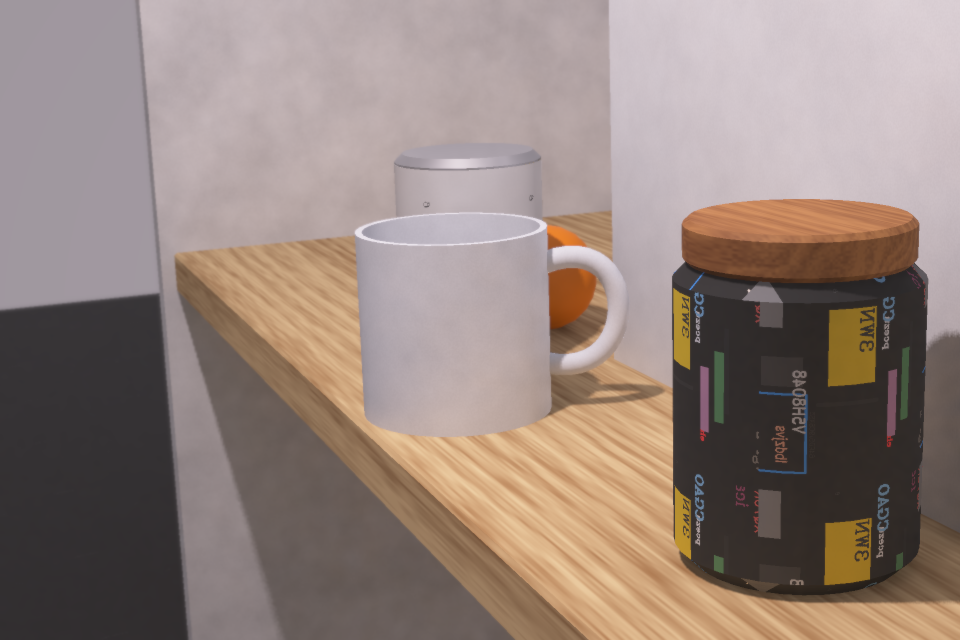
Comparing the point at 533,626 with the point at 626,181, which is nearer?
the point at 533,626

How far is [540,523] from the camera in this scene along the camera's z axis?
56.6 cm

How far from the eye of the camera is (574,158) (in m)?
1.238

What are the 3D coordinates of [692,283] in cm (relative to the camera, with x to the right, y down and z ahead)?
(6.8, -1.2, 49.2)

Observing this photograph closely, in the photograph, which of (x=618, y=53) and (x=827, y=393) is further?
(x=618, y=53)

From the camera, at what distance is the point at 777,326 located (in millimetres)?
470

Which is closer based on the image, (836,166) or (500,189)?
(836,166)

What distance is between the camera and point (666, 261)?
72.7cm

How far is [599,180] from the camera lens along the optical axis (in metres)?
1.250

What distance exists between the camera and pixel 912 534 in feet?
1.646

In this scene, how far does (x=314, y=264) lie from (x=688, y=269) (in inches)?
23.70

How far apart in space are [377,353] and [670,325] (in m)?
0.145

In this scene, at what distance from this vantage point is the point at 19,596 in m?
2.617

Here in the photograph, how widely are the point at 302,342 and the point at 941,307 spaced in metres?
0.408

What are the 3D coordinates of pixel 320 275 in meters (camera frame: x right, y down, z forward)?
(-0.108, -0.030, 1.035)

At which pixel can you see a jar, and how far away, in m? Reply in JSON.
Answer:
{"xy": [799, 393], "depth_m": 0.473}

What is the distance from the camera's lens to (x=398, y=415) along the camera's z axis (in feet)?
2.228

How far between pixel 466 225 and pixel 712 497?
273 mm
